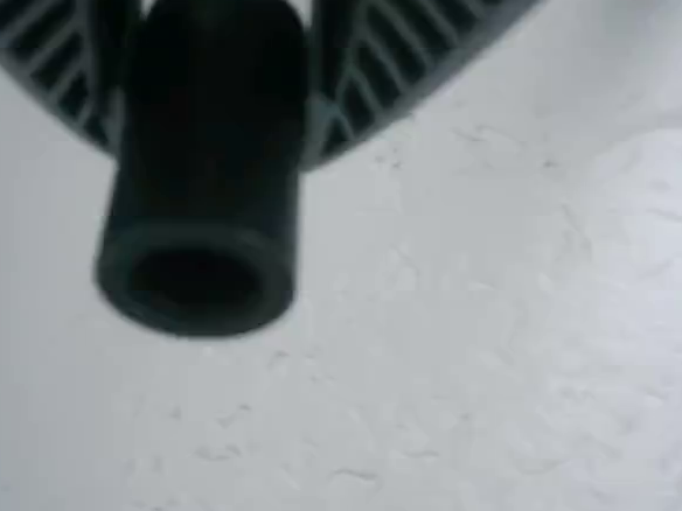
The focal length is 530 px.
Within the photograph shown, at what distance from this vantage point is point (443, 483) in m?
0.281

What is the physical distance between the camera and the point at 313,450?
0.921 ft

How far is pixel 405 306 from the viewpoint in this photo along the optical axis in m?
0.278

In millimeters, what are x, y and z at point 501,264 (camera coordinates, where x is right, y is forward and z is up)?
(83, 277, -4)

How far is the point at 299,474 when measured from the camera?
0.281 metres

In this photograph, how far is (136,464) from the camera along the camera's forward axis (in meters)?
0.281

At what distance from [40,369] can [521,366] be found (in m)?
0.252

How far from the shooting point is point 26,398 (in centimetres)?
28.1

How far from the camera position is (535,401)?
0.914ft

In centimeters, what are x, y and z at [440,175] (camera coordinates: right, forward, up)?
(5.2, 27.6, 4.2)

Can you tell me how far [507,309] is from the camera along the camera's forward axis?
0.911ft

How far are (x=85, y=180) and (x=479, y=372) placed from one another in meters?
0.229

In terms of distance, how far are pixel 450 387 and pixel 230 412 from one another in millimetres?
116

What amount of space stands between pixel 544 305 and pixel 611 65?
0.416 ft
